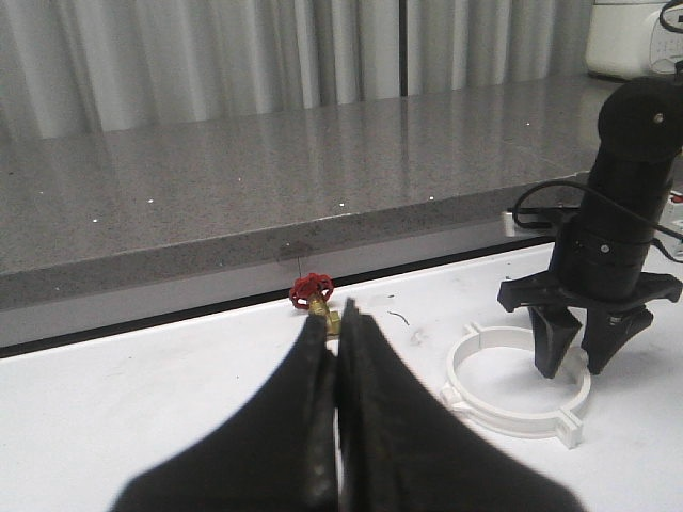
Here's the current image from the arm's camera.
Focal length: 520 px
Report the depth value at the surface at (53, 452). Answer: 440mm
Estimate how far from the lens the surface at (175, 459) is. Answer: 63mm
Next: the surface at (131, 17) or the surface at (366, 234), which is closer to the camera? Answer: The surface at (366, 234)
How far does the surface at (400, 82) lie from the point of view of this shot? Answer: 1310mm
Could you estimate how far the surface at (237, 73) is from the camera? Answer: 1195mm
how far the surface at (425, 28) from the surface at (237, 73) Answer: 463mm
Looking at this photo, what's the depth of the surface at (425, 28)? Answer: 1269mm
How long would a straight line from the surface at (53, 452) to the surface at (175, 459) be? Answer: 465mm
